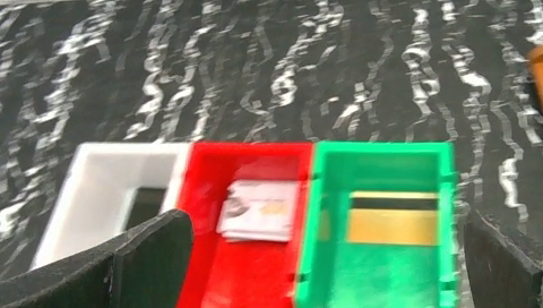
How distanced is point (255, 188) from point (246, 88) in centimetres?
14.9

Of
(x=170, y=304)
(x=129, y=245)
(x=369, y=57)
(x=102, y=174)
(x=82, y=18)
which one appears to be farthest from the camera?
(x=82, y=18)

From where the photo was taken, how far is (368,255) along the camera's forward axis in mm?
454

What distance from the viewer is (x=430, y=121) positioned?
1.663 ft

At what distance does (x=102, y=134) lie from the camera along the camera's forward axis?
631mm

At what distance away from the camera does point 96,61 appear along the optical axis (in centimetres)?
69.9

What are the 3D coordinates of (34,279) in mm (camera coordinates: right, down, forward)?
(-43, 23, 98)

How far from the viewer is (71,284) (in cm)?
9.3

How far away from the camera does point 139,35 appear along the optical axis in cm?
70.2

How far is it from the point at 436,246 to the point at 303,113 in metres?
0.212

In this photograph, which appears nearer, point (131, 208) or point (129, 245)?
point (129, 245)

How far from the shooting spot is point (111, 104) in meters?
0.651

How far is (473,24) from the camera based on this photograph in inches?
21.73

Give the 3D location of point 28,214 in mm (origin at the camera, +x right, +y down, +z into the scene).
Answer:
(-270, 69, 601)

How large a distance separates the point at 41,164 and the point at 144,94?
14.5 cm

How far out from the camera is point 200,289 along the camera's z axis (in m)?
0.477

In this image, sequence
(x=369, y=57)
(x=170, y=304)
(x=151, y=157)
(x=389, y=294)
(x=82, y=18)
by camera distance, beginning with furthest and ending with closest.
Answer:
(x=82, y=18) → (x=369, y=57) → (x=151, y=157) → (x=389, y=294) → (x=170, y=304)

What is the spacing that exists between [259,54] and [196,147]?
0.640ft

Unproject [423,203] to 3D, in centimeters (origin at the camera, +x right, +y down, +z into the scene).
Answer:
(14.8, 4.8, 45.9)

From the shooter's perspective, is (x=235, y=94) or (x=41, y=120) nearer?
(x=235, y=94)

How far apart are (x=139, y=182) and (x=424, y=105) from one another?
0.320 metres

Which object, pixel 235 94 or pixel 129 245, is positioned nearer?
pixel 129 245

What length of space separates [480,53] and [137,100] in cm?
41.7
